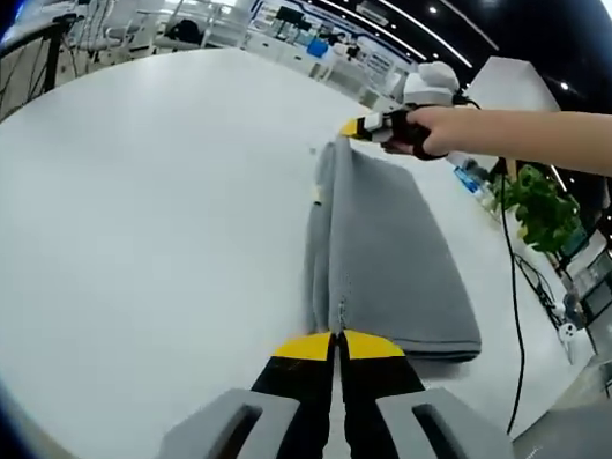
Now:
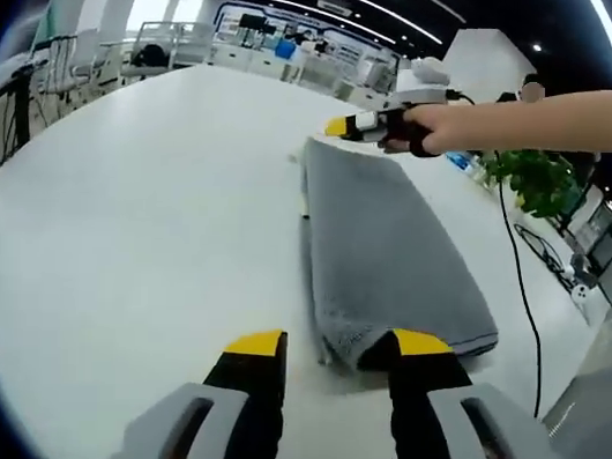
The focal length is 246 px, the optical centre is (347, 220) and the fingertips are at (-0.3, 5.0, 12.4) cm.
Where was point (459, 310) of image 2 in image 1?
[449, 323]
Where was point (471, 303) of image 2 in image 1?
[462, 319]
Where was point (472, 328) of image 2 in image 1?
[458, 333]
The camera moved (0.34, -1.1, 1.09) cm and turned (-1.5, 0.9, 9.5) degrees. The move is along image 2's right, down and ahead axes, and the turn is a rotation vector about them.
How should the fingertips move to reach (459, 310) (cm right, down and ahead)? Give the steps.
Match in image 1: (449, 323)
Lens distortion: too large to triangulate
Depth ≈ 18.6 cm
Right of the camera ≈ 9.7 cm
Down from the camera ≈ 7.7 cm
From the fingertips = (right, down, depth) - fingertips = (9.7, 7.7, 18.6) - (-0.3, 5.0, 12.4) = (10.0, 2.7, 6.2) cm
Would closing now pinch that exact spot? no
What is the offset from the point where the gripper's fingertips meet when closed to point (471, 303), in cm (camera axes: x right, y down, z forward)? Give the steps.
Match in image 1: (462, 319)
Lens distortion: too large to triangulate
Depth ≈ 19.7 cm
Right of the camera ≈ 11.6 cm
Down from the camera ≈ 7.6 cm
From the fingertips = (right, down, depth) - fingertips = (11.6, 7.6, 19.7) - (-0.3, 5.0, 12.4) = (11.9, 2.6, 7.3) cm
Would closing now pinch that exact spot? no
